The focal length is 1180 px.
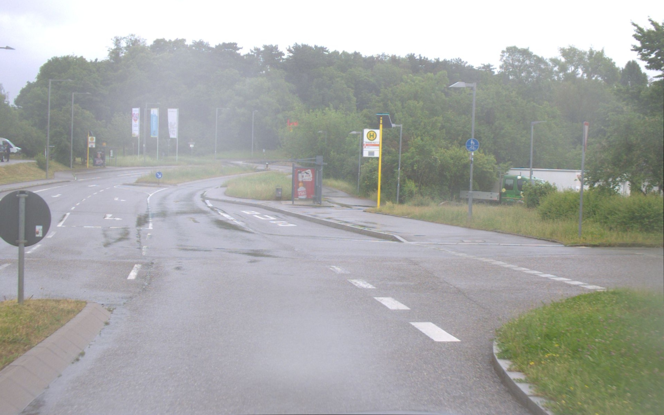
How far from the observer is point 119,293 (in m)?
16.5

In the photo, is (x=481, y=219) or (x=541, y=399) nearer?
(x=541, y=399)

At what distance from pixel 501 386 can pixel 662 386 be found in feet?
4.92

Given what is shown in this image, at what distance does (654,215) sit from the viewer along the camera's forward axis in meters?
29.3

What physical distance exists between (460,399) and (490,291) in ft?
28.4

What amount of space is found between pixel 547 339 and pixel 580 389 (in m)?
2.22

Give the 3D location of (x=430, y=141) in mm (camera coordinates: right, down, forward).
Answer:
(5689, -3455, 67226)

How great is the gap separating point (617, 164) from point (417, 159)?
33.8m

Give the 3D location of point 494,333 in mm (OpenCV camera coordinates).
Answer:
(1699, 1328, 12196)

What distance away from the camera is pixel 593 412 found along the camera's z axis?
719 centimetres

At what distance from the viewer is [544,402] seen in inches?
305

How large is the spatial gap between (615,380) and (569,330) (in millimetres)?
2692

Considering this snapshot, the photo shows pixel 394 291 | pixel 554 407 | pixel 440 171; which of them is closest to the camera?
pixel 554 407

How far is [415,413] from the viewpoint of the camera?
7.94 m

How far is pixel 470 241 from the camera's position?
29791 mm

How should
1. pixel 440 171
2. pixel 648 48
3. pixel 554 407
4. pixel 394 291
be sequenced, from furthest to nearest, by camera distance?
1. pixel 440 171
2. pixel 648 48
3. pixel 394 291
4. pixel 554 407

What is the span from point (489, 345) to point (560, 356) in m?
2.06

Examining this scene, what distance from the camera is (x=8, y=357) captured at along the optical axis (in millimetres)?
9396

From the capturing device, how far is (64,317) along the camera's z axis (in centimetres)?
1205

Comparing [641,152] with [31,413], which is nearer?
[31,413]

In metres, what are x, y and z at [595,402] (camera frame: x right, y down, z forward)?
(1.64, 1.23, 7.34)

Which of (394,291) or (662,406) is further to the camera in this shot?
(394,291)

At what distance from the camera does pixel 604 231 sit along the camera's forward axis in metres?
29.6
